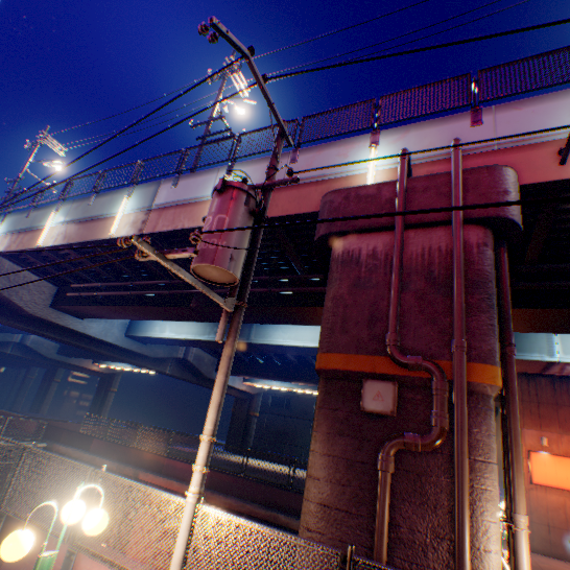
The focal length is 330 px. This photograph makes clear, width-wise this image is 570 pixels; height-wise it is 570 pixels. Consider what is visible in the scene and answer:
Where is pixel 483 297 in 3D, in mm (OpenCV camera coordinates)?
(3604, 227, 6101)

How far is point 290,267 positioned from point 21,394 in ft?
274

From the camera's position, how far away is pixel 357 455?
5.74 metres

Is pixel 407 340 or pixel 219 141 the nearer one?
pixel 407 340

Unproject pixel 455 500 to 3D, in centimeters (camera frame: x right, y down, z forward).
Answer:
(246, 312, 470)

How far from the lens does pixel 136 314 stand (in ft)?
58.3

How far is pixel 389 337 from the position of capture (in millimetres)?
6107

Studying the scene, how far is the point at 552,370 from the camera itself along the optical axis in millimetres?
14039

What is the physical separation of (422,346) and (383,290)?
1360mm

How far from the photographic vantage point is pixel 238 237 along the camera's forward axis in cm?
544

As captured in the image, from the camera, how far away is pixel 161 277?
1564 centimetres

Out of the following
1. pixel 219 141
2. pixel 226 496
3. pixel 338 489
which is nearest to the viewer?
pixel 338 489

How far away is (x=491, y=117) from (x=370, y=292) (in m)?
5.66

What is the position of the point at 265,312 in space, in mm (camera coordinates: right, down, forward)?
(-811, 1157, 13724)

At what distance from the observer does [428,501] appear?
16.6 ft

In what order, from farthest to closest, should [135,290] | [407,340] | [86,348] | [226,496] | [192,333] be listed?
1. [86,348]
2. [192,333]
3. [135,290]
4. [226,496]
5. [407,340]

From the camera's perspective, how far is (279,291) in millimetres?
12727

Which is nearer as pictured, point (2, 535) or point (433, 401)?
point (433, 401)

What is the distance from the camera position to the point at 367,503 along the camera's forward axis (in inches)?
211

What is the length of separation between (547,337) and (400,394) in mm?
11371

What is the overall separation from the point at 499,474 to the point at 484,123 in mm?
27355

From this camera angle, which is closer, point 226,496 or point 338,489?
point 338,489

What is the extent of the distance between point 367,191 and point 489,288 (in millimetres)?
3453
